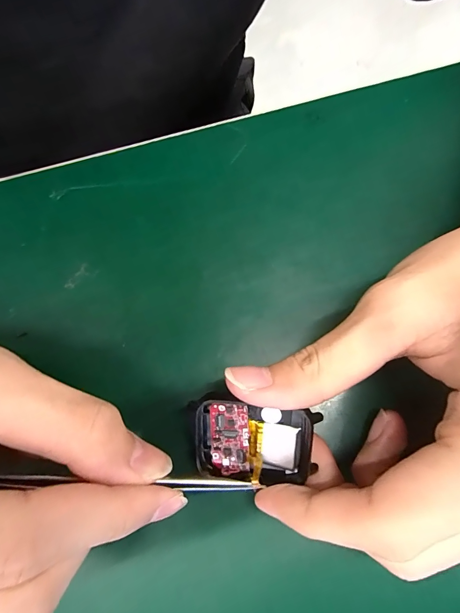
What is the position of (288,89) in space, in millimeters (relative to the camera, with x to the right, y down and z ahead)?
(223, -831, 1276)

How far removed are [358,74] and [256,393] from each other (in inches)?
61.45

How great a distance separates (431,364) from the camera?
10.7 centimetres

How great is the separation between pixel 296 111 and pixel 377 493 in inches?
8.06

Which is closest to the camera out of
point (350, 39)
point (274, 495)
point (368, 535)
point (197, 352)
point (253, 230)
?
point (368, 535)

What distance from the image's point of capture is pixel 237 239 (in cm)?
17.6

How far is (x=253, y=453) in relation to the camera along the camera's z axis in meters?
0.13

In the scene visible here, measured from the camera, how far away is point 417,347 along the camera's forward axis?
108 mm

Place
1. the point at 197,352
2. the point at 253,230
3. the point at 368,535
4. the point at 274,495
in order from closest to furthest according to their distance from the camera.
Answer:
1. the point at 368,535
2. the point at 274,495
3. the point at 197,352
4. the point at 253,230

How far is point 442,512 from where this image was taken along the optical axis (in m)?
0.08

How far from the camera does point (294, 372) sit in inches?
4.47

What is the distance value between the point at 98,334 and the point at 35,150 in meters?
0.21

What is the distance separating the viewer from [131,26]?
0.22 m

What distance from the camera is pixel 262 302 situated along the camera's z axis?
0.536ft

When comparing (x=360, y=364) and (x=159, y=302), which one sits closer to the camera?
(x=360, y=364)

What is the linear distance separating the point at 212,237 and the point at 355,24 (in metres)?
1.49

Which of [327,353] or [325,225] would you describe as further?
[325,225]

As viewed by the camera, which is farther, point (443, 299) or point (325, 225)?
point (325, 225)

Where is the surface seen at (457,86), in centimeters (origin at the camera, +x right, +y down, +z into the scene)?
(14.3, -13.9, 20.9)

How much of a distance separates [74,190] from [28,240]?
3.7 cm

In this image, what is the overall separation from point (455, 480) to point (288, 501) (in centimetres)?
5.3

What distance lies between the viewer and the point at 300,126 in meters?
0.20

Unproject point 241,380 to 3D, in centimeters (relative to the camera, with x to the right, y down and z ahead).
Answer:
(0.4, 2.5, 11.4)
